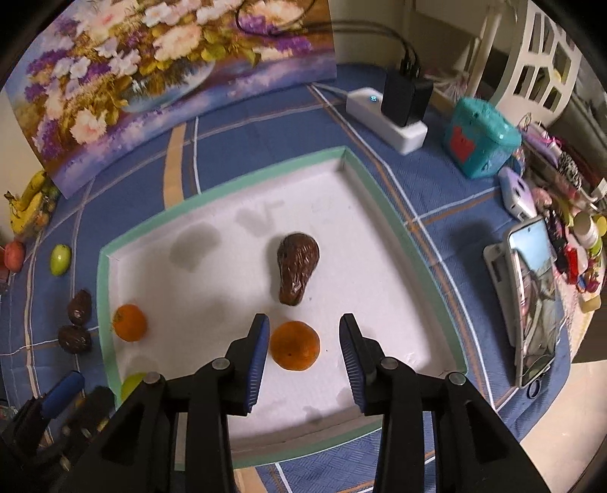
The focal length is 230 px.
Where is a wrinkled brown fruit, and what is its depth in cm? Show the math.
Location: (298, 255)
Endpoints: (298, 233), (298, 303)
Span in pixels = 303 - 233 = 70 px
Real span: about 5.3 cm
Depth = focal length * real span / span in pixels = 230 * 5.3 / 70 = 17.4 cm
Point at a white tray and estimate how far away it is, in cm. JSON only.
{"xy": [199, 267], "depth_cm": 20.2}
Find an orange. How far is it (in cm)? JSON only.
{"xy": [129, 322], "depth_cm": 15.9}
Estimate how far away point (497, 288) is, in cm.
17.3
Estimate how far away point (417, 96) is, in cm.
17.7
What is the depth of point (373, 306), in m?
0.180
